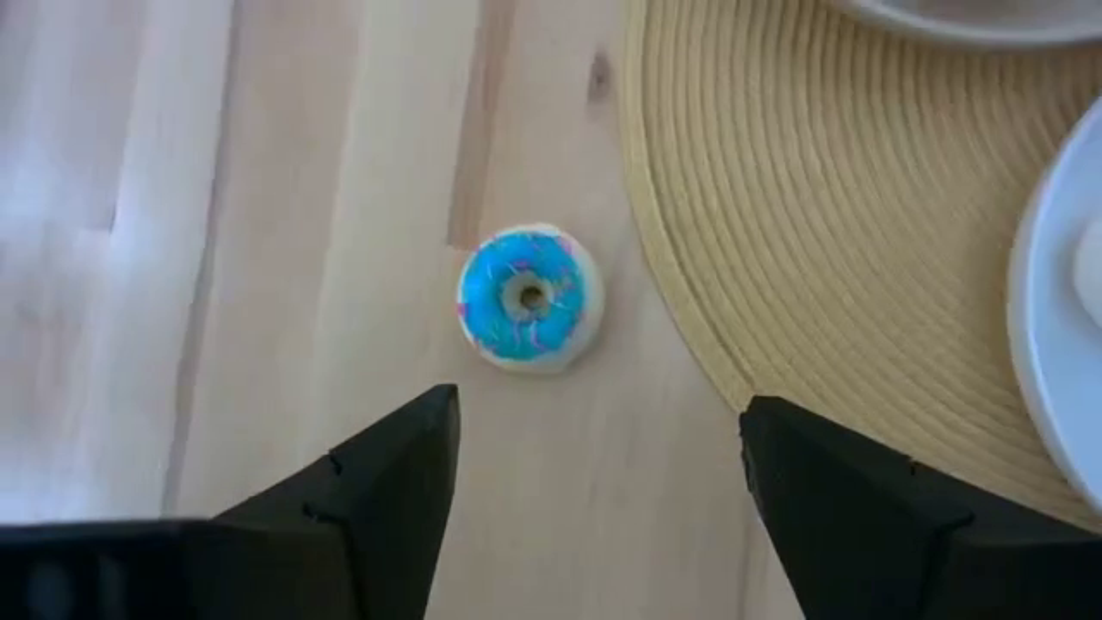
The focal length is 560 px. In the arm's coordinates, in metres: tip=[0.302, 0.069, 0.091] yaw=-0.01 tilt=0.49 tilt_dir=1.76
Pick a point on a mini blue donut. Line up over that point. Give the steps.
Mini blue donut: pixel (529, 297)
Where the gripper would land: (611, 403)
Gap right in the image ≈ -0.026 m
Gap up in the image ≈ 0.034 m
Image right, in the arm's axes = (cos(yaw), sin(yaw)) = (cos(-0.01), sin(-0.01)) = (1.000, -0.010)
Image up, in the arm's axes = (-sin(yaw), cos(yaw)) = (0.010, 1.000)
Move = gap right × image right + gap up × image up = -0.026 × (1.000, -0.010) + 0.034 × (0.010, 1.000) = (-0.026, 0.034) m
Goal = tip + move = (0.302, 0.069) + (-0.026, 0.034) = (0.276, 0.103) m
Length of the move = √((-0.026)² + 0.034²) = 0.043 m
Lined up before moving (within 0.02 m)? 0.043 ≥ 0.02, so no
